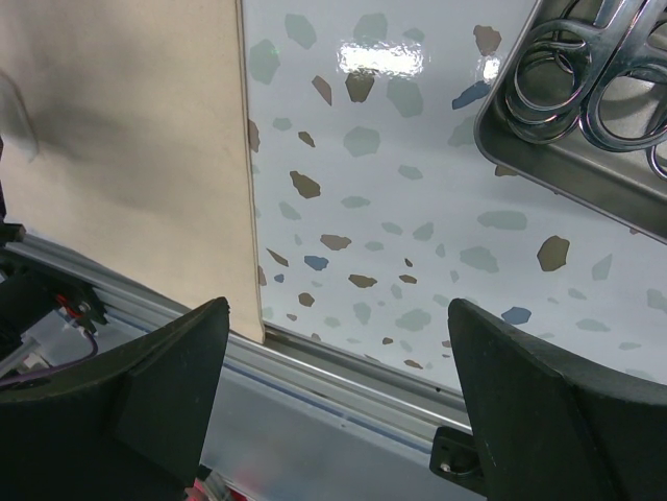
<question>Side offset from my fingertips to the steel tray at [568, 173]? A rough figure will do.</question>
<answer>8 centimetres right or so.</answer>
<question>Project the fingertip-to-steel tray at [568, 173] vector onto the approach axis: how long is it? A rough figure will do.</question>
<answer>I'd say 4 centimetres.</answer>
